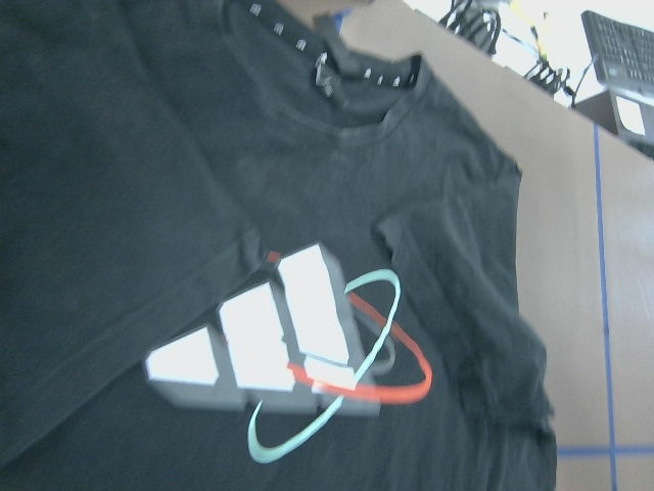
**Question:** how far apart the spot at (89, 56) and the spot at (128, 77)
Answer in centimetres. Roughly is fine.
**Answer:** Around 2 cm, point to point.

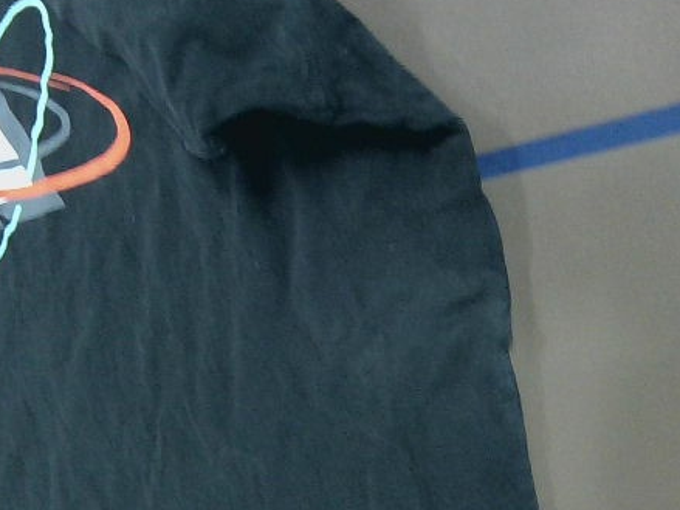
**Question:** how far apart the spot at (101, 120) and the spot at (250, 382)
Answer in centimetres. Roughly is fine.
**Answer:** Around 14 cm, point to point.

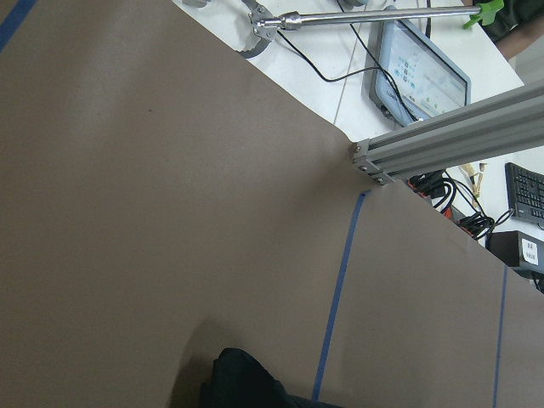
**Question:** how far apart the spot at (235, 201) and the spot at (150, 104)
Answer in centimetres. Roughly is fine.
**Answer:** Around 12 cm, point to point.

